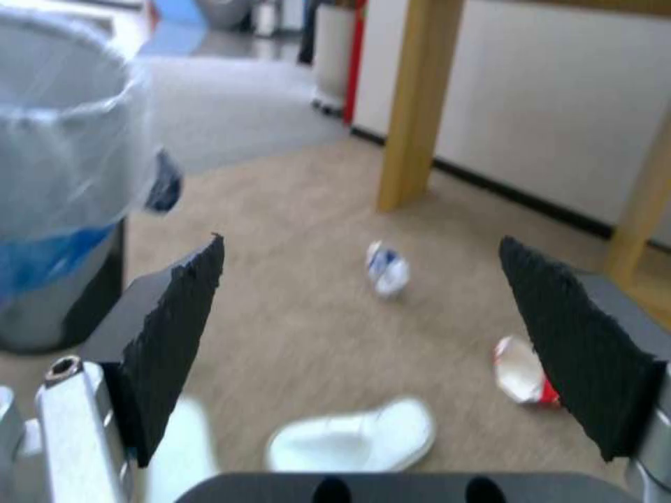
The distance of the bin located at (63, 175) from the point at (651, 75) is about 166.7 cm.
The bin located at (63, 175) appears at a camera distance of 33.5 cm.
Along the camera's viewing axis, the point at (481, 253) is 106.4 cm out.
